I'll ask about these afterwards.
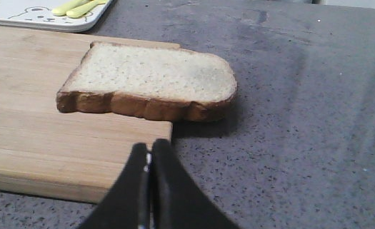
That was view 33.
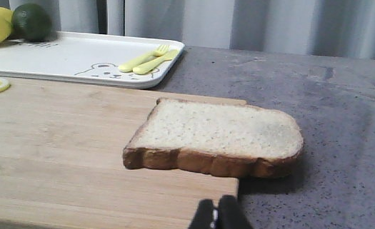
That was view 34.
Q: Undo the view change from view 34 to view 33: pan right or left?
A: Left
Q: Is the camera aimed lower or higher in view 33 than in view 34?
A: Lower
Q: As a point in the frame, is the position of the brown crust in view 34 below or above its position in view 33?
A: Below
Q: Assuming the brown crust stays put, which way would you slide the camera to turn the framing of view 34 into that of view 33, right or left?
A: Right
